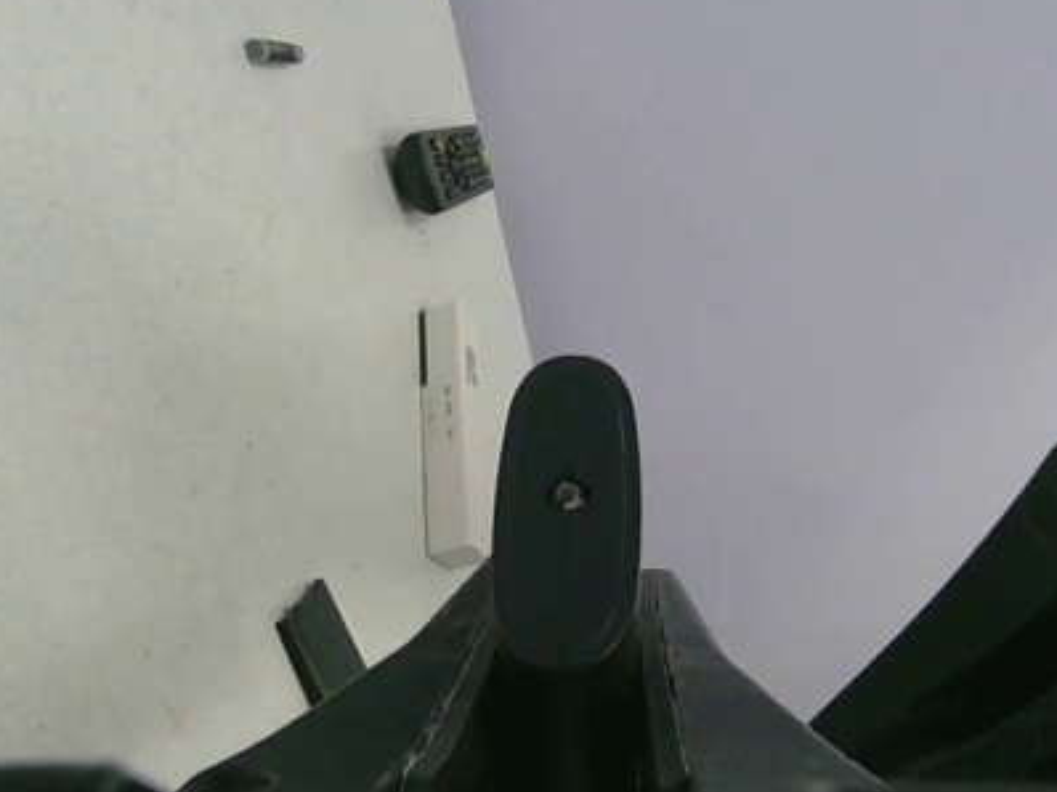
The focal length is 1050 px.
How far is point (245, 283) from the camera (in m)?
0.42
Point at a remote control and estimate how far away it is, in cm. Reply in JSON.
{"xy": [442, 166], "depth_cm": 61.4}
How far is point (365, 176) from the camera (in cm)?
56.2
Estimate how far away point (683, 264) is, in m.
0.82
